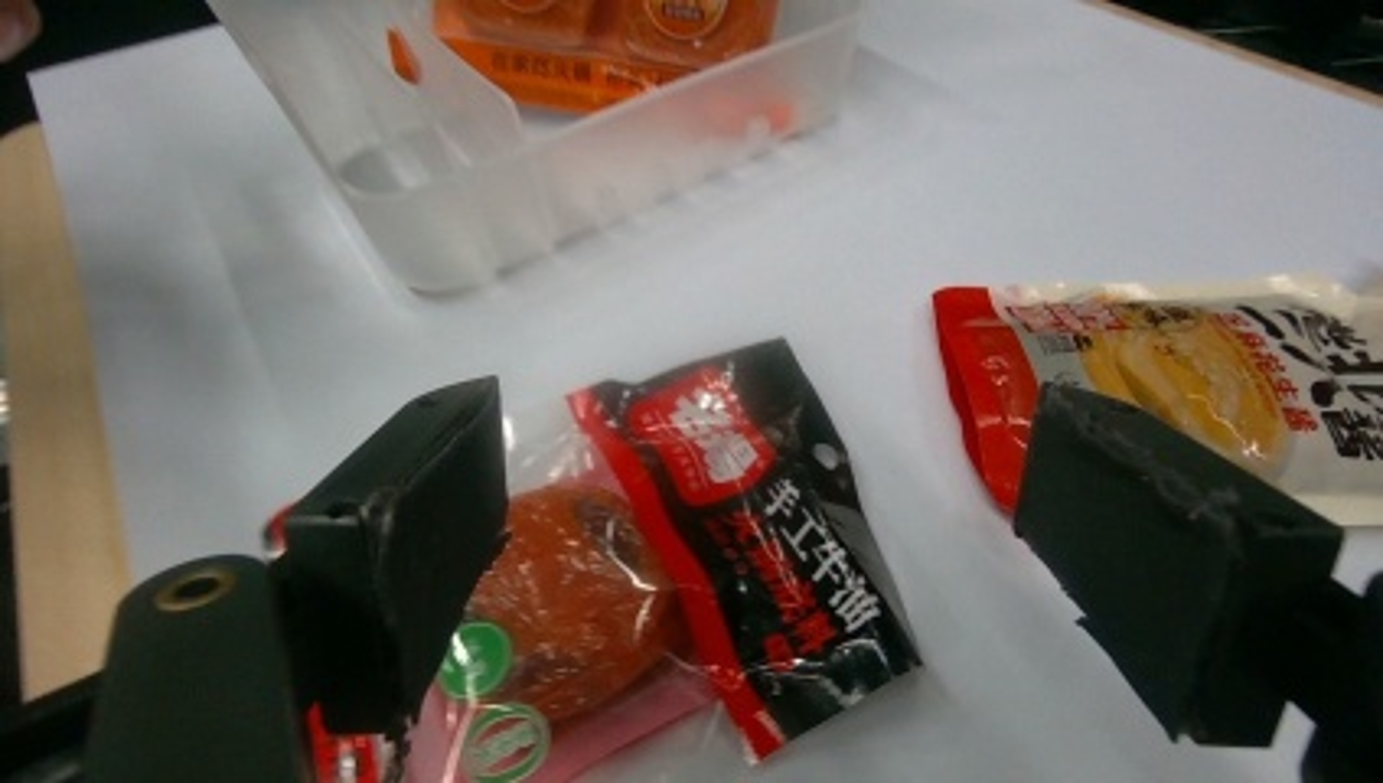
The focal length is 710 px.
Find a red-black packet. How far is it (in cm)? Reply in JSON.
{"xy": [712, 435], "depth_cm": 20.5}
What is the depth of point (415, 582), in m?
0.071
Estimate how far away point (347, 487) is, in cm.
6.8
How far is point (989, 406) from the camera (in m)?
0.201
